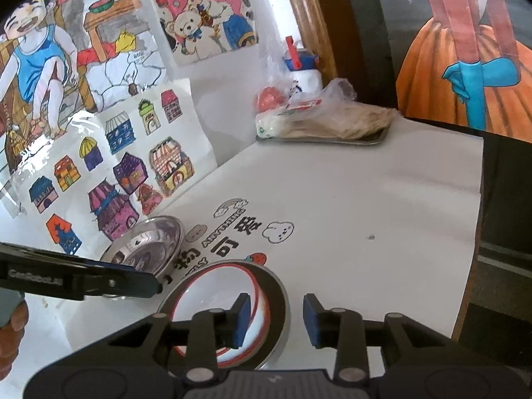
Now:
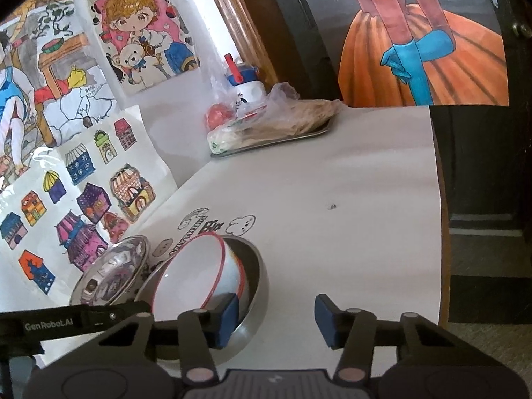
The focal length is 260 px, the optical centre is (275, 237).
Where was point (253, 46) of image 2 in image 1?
[316, 33]
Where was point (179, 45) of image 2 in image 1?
[239, 19]
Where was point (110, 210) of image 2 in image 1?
[146, 182]
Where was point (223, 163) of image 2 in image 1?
[267, 150]
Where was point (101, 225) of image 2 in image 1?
[135, 196]
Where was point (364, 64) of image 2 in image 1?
[426, 73]
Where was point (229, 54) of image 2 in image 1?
[290, 37]
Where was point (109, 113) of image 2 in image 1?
[156, 83]
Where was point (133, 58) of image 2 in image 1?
[188, 27]
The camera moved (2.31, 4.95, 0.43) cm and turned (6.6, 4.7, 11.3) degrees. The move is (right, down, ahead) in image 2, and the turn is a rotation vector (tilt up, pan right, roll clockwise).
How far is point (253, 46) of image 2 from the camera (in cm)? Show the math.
Match in image 1: (316, 33)
Lens distortion: too large to triangulate
Estimated depth ≈ 55.2 cm
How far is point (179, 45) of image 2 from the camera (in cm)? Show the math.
Match in image 1: (239, 19)
Lens distortion: too large to triangulate
Estimated depth ≈ 48.7 cm
